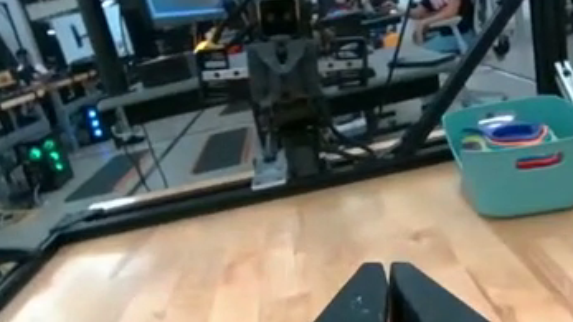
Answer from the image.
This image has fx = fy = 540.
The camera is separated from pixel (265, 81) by 0.57 m.
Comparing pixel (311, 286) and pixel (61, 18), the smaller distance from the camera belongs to pixel (311, 286).
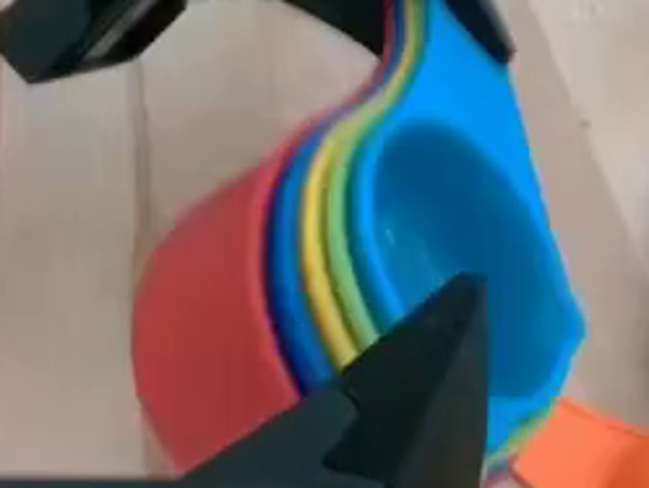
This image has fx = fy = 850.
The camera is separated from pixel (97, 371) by 0.27 m.
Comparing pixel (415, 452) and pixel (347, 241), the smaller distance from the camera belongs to pixel (415, 452).
